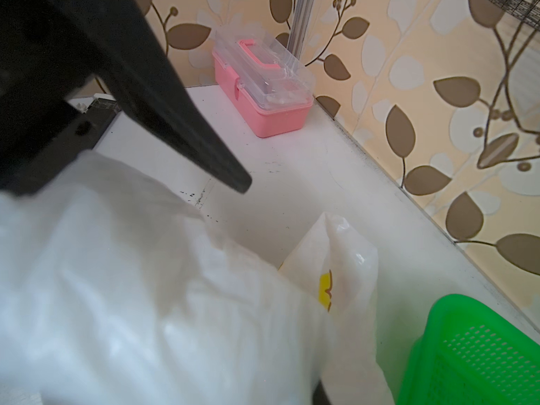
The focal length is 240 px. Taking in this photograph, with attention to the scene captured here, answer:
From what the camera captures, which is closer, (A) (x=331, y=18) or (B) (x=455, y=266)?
(B) (x=455, y=266)

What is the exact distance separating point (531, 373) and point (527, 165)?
0.292 metres

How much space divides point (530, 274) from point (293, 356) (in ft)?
1.981

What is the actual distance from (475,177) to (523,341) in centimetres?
26.5

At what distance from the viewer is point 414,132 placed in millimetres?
497

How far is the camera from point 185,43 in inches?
23.94

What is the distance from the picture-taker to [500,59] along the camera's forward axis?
35.3 centimetres

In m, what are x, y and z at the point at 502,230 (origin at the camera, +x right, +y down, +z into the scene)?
(0.447, 0.051, 0.428)

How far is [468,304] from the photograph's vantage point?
0.298 metres

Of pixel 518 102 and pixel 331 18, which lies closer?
pixel 518 102

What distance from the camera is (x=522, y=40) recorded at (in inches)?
12.88

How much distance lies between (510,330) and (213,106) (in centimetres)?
66.0

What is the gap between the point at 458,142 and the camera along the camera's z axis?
1.425 ft

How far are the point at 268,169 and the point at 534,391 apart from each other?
50.8cm

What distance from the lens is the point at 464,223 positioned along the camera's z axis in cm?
47.4

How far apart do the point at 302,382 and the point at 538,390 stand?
18.06 inches

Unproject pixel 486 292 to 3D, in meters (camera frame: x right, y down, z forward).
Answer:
(0.414, 0.160, 0.430)

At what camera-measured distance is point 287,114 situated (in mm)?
533

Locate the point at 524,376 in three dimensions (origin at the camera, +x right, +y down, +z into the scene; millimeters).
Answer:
(341, 218, 301)

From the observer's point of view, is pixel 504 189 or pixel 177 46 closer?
pixel 504 189

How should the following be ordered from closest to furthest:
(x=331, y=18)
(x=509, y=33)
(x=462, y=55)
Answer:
(x=509, y=33)
(x=462, y=55)
(x=331, y=18)

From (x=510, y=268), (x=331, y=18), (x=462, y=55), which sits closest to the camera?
(x=462, y=55)

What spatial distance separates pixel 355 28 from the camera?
55.0cm
